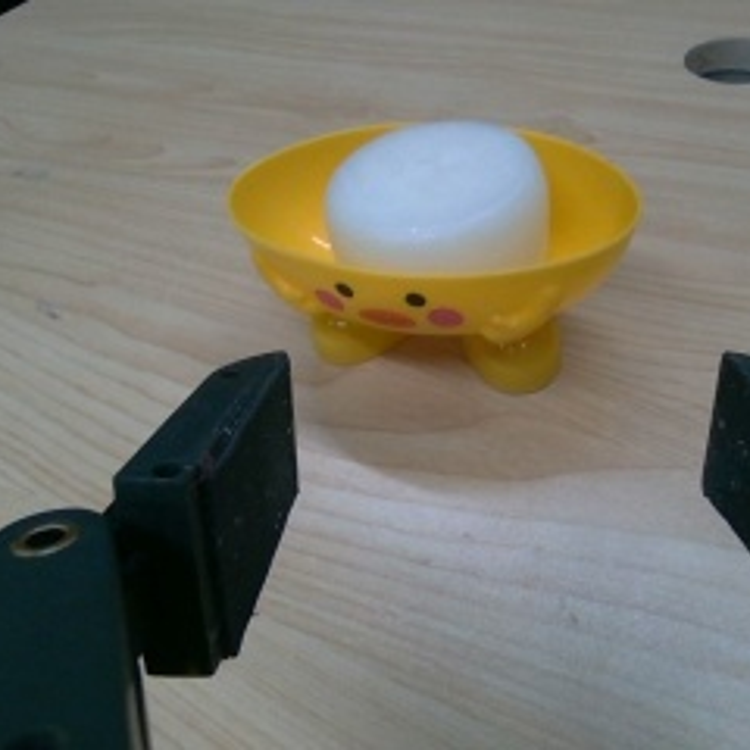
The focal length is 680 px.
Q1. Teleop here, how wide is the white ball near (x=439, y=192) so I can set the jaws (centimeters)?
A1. 6.2 centimeters

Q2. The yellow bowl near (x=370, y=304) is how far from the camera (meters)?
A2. 0.187 meters

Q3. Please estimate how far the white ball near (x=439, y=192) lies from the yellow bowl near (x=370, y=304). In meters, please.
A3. 0.036 meters

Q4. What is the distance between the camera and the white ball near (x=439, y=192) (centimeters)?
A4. 18.4 centimeters

